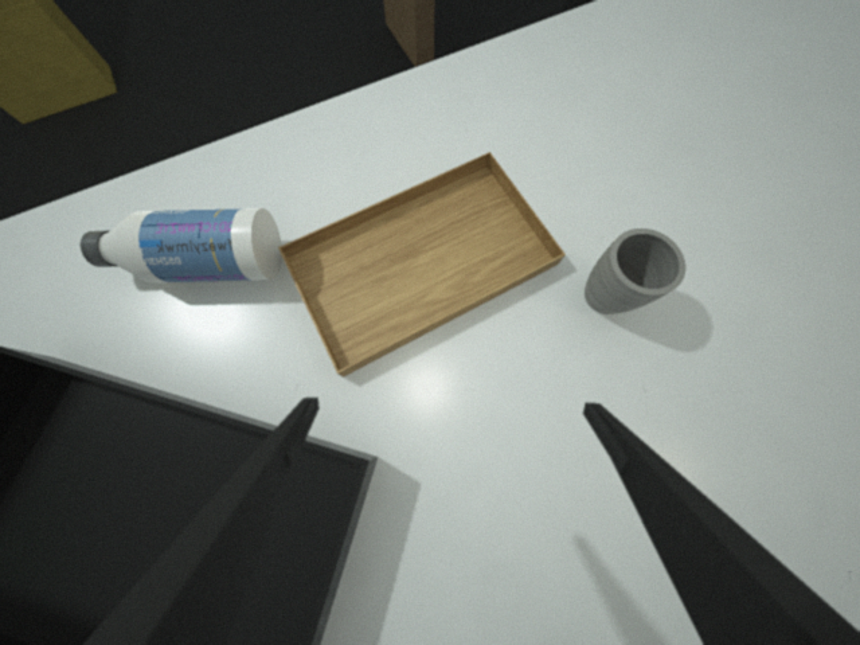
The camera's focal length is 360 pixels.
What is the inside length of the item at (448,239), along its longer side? 8 inches
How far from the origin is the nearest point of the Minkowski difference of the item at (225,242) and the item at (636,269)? 10 inches
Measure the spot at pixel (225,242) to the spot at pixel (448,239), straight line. 7 inches
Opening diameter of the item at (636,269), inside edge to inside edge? 2 inches
